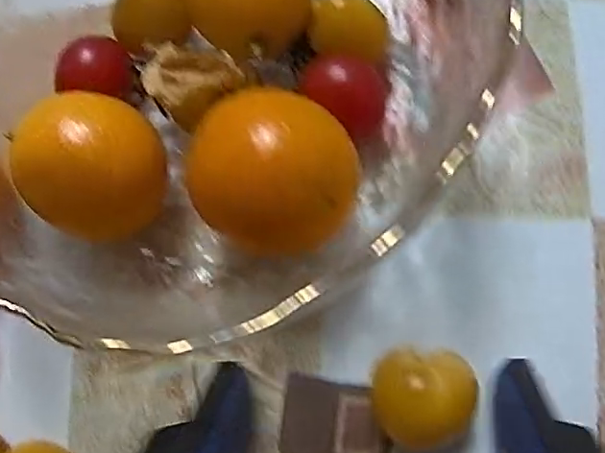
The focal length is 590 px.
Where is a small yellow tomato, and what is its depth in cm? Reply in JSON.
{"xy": [425, 399], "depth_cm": 10.9}
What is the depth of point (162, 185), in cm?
12.3
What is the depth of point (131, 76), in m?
0.134
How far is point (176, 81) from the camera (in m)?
0.122
